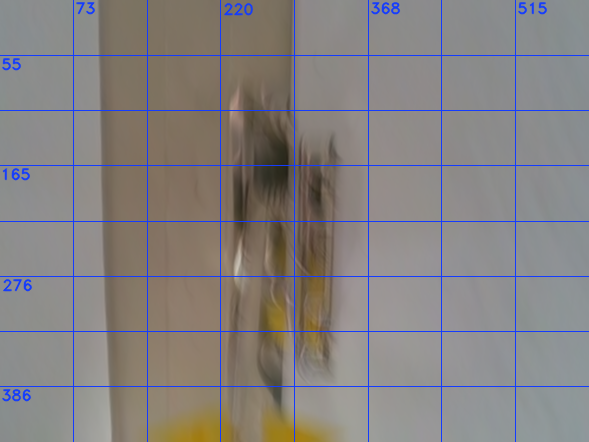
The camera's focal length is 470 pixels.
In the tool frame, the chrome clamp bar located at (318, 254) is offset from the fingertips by 2.1 centimeters to the right, 1.3 centimeters up and 6.0 centimeters forward.
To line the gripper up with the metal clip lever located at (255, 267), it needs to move 0.2 centimeters to the right.
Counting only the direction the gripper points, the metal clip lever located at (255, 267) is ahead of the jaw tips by 6.0 centimeters.
